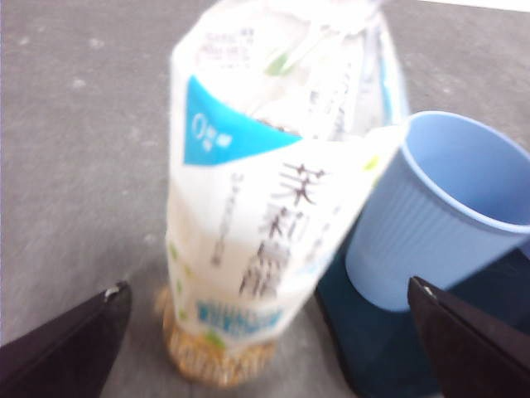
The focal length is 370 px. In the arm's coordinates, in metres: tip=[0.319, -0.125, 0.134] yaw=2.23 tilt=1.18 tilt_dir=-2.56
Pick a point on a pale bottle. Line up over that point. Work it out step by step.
Pale bottle: pixel (273, 208)
Where the gripper would land: (274, 290)
Gap right in the picture ≈ -0.008 m
Gap up in the picture ≈ -0.002 m
Picture right, in the arm's axes = (cos(yaw), sin(yaw)) = (cos(2.23), sin(2.23)) = (-0.612, 0.790)
Picture up, in the arm's axes = (-sin(yaw), cos(yaw)) = (-0.790, -0.612)
Move = gap right × picture right + gap up × picture up = -0.008 × (-0.612, 0.790) + (-0.002) × (-0.790, -0.612) = (0.006, -0.005) m
Goal = tip + move = (0.319, -0.125) + (0.006, -0.005) = (0.325, -0.130) m
Distance to move = √(0.006² + (-0.005)²) = 0.008 m
Lined up already (within 0.02 m)? 0.008 < 0.02, so yes
